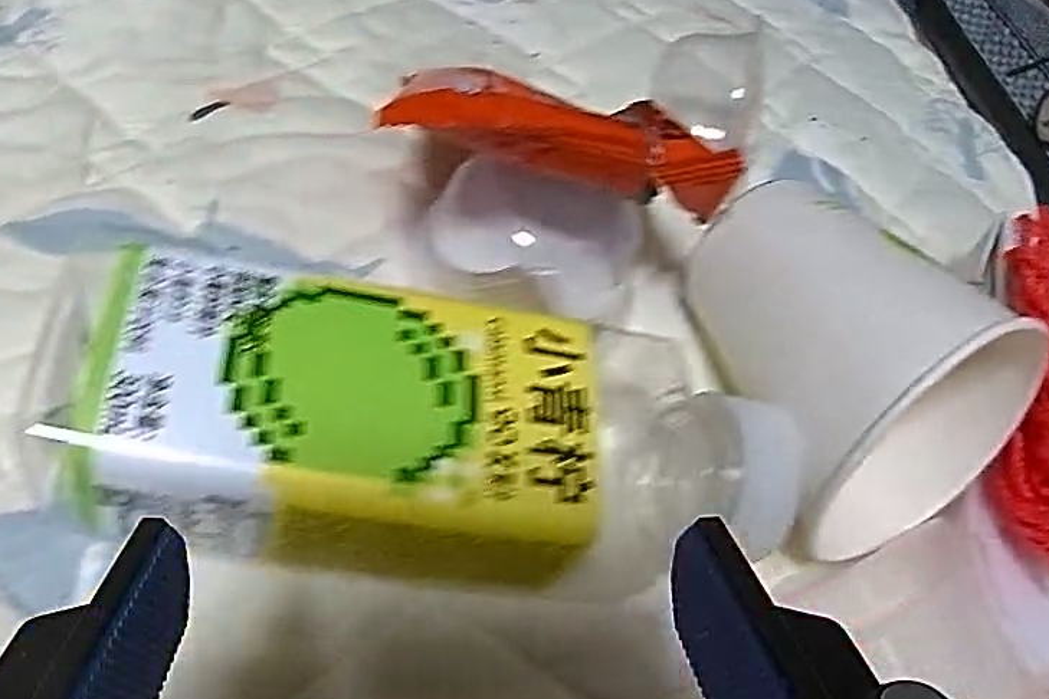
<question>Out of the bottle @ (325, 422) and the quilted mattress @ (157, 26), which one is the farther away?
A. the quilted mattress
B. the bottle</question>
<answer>A</answer>
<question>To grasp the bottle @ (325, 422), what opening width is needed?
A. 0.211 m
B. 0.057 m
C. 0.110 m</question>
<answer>B</answer>
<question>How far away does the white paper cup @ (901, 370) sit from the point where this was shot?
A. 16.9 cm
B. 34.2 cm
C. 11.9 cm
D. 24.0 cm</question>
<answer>A</answer>
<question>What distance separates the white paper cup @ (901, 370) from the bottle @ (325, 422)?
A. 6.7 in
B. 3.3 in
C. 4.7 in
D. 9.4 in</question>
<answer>C</answer>
